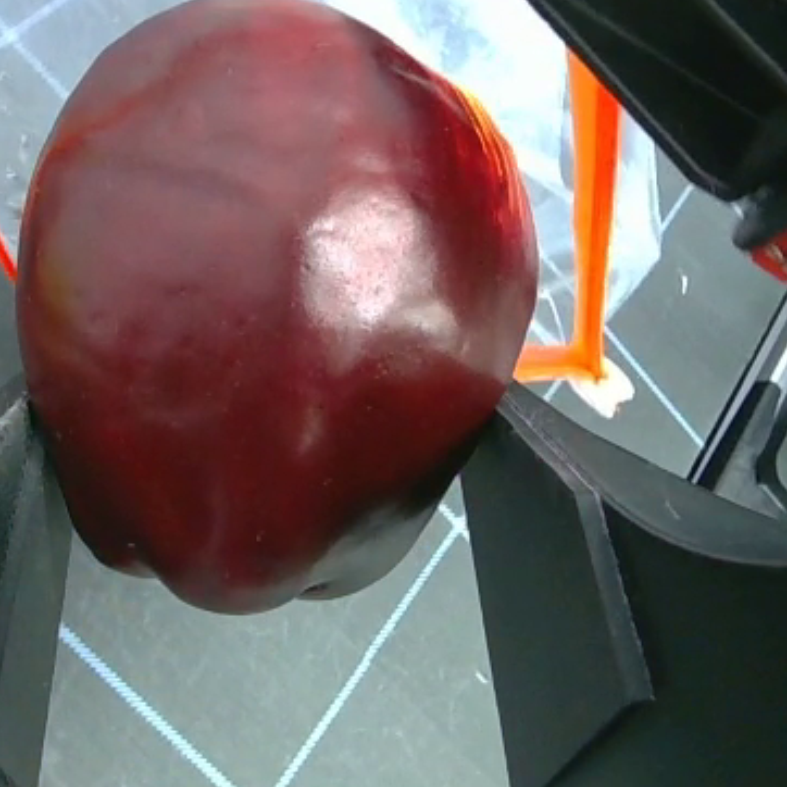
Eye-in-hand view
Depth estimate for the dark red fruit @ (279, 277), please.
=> Roughly 3.9 inches.
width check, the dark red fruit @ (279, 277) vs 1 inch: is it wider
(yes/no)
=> yes
